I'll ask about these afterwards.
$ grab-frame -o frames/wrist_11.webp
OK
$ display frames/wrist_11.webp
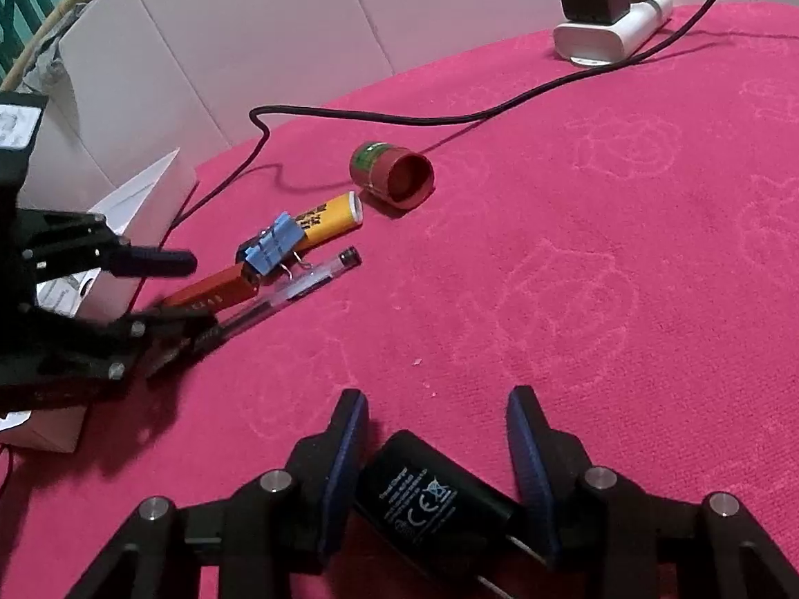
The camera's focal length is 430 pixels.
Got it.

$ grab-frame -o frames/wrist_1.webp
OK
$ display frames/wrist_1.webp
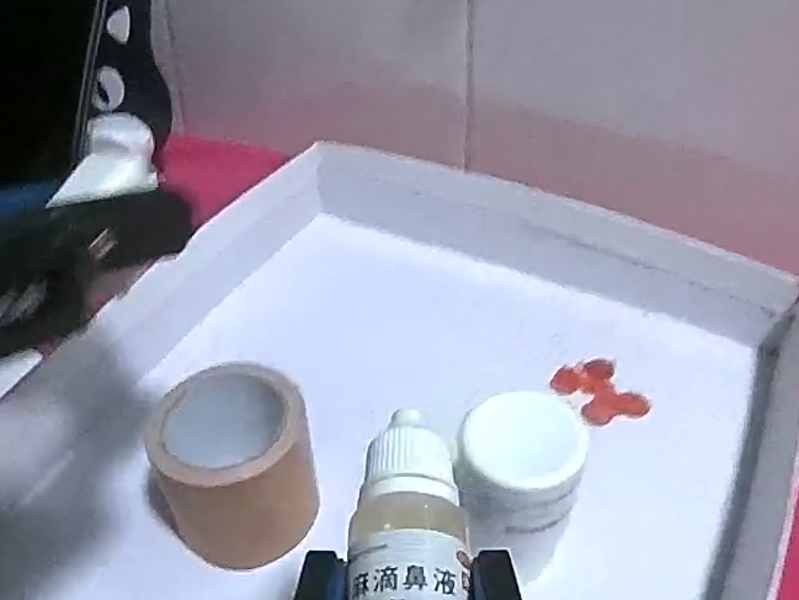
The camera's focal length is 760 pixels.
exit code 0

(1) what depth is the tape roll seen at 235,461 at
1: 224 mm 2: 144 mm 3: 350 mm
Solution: 1
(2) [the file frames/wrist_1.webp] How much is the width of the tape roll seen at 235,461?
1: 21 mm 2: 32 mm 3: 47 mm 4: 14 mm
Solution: 3
